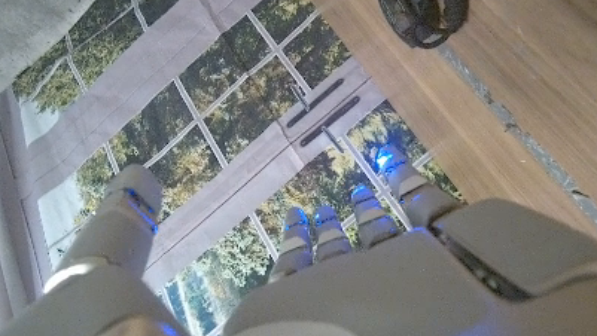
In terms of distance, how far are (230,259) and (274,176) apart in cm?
14.7

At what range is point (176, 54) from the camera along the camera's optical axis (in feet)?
2.388

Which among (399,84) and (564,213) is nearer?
(564,213)

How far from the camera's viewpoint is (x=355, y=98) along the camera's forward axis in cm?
56.2

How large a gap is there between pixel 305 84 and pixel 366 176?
195 millimetres

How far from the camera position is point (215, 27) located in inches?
28.01

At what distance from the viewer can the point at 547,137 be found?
0.202 meters

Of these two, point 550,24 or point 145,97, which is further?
point 145,97

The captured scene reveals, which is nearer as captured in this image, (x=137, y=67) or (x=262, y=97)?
(x=262, y=97)

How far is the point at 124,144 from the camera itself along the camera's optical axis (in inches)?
28.20

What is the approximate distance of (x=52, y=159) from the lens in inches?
30.76

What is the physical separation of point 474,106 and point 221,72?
1.705 feet

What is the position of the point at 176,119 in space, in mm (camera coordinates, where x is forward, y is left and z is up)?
(684, 239, 88)

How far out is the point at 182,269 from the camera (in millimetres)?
590

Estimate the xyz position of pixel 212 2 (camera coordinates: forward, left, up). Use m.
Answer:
(0.733, 0.181, 0.325)

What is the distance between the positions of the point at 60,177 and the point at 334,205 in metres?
0.611

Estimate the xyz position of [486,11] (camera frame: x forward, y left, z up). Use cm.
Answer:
(18.7, -10.9, 8.4)

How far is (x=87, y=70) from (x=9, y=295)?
0.457m

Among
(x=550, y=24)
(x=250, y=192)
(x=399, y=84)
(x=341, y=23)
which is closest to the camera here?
(x=550, y=24)

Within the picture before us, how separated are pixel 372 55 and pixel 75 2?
82.8cm

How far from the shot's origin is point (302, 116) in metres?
0.587

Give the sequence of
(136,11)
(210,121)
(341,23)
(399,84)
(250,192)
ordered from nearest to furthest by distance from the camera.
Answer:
(399,84), (341,23), (250,192), (210,121), (136,11)

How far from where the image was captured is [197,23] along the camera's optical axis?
2.399 ft
